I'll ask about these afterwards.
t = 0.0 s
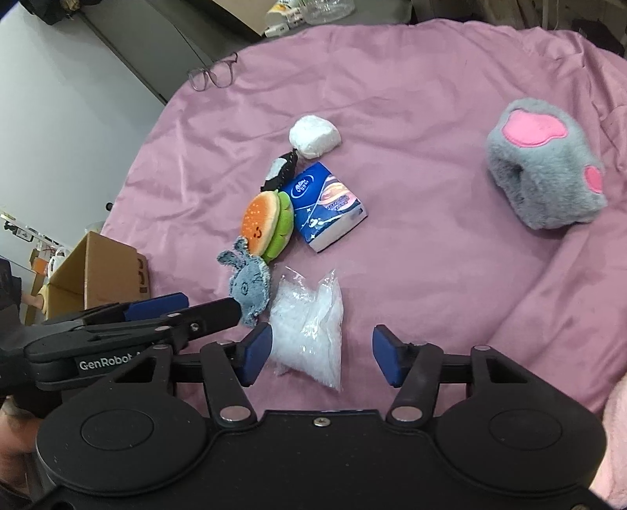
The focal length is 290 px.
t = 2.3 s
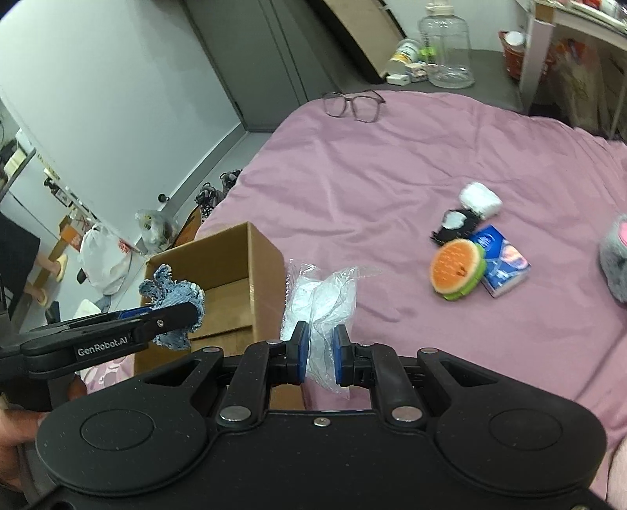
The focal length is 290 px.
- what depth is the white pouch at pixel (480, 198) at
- 12.2 inches
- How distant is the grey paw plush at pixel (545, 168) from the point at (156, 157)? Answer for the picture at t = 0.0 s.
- 20.5 inches
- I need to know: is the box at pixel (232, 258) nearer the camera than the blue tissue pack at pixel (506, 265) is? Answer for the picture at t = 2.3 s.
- no
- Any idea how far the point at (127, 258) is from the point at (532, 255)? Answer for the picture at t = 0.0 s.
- 15.9 inches
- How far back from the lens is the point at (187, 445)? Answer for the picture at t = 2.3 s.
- 1.7 inches
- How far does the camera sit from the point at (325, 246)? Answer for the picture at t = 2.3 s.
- 14.5 inches
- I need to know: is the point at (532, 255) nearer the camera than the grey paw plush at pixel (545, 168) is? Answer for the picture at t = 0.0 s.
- no
